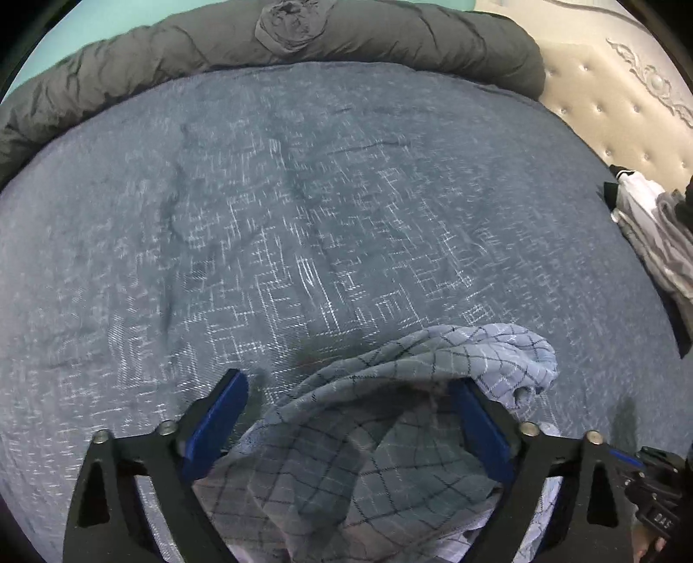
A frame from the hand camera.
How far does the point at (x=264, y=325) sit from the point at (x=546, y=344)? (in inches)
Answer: 6.3
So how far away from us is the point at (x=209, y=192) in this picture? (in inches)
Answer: 7.5
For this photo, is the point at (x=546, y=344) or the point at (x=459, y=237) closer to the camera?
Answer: point at (x=546, y=344)
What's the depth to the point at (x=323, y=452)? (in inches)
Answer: 4.4
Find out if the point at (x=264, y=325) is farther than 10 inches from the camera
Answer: no
